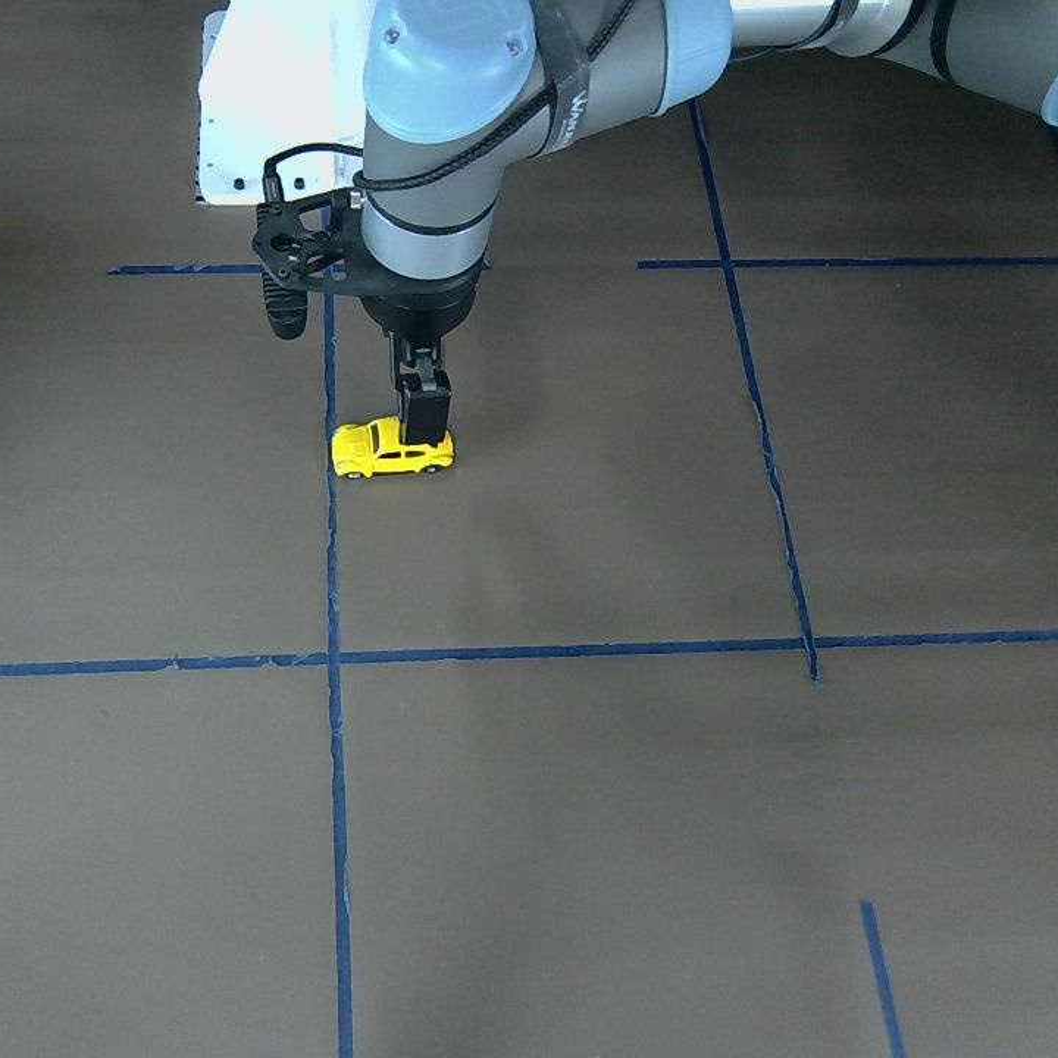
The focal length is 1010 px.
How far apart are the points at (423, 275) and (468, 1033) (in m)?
0.527
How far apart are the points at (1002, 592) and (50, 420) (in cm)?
85.6
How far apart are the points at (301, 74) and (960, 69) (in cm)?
56.2
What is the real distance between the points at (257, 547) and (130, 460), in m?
0.144
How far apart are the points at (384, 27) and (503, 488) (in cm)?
49.9
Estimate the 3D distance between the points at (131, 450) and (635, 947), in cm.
58.5
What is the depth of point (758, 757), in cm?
81.6
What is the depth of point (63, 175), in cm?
102.5
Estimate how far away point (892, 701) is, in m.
0.843
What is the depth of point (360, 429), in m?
0.893
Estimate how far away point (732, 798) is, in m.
0.805
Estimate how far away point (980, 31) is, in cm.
68.8
